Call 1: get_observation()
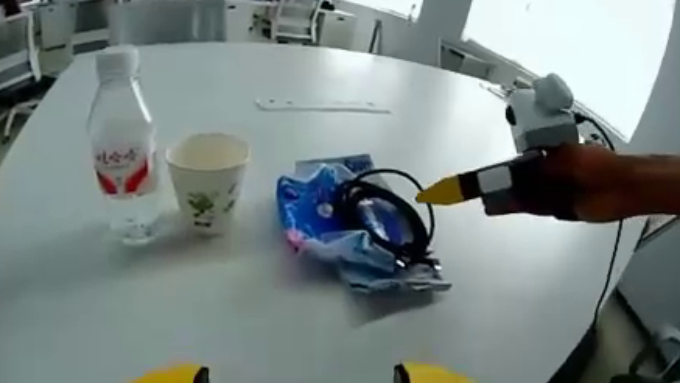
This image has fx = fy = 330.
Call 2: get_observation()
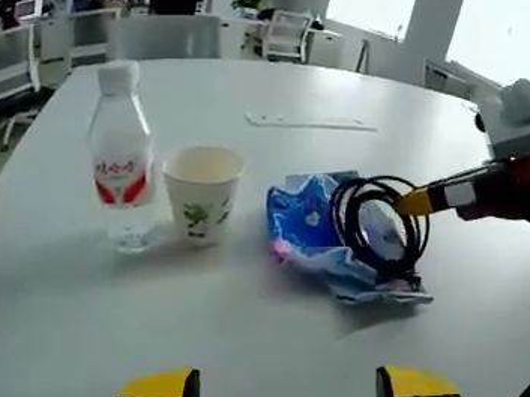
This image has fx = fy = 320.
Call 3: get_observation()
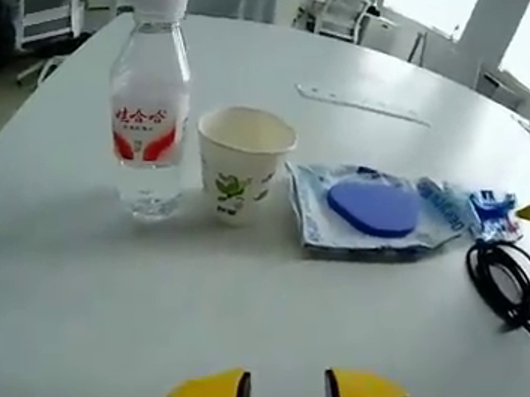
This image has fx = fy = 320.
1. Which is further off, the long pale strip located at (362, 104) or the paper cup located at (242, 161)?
The long pale strip.
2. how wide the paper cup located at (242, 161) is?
Around 6.0 centimeters.
